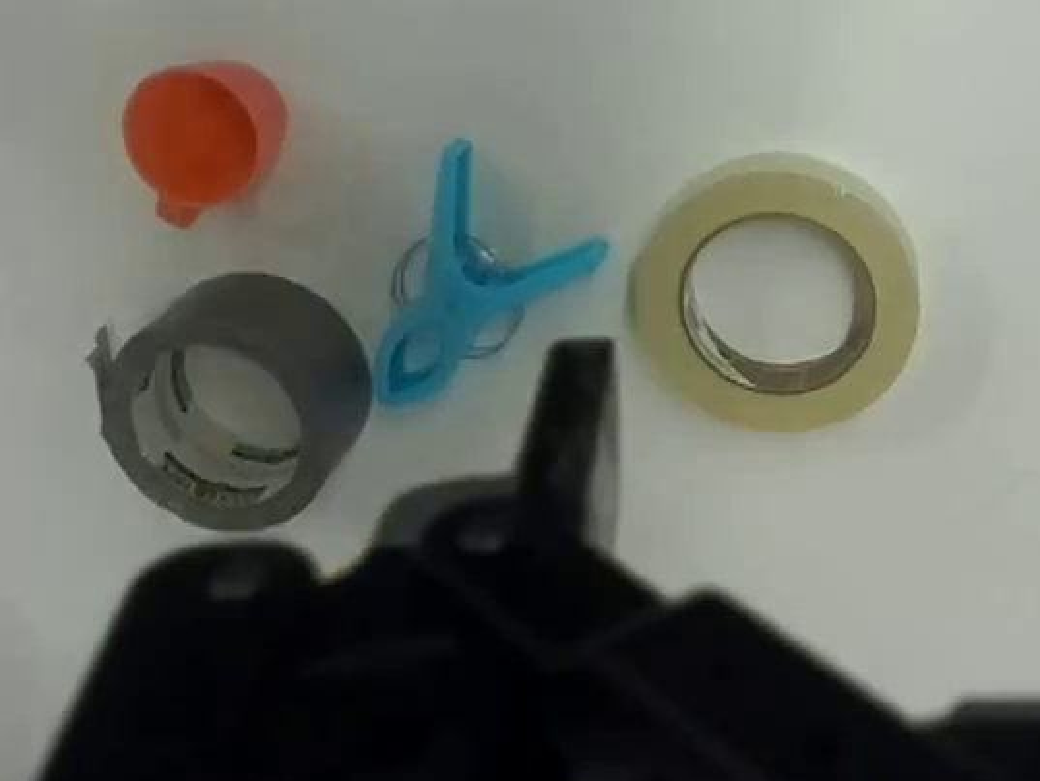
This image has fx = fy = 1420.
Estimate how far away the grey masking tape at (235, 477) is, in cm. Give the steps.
True size ≈ 11.3 cm
Edges: (118, 460), (361, 346)
Size in the image = √((361 - 118)² + (460 - 346)²) = 268 px
Depth = focal length × true size / size in the image = 1420 × 11.3 / 268 = 59.9 cm
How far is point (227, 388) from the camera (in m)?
0.655
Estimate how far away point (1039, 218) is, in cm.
58.8
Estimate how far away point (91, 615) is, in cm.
71.2
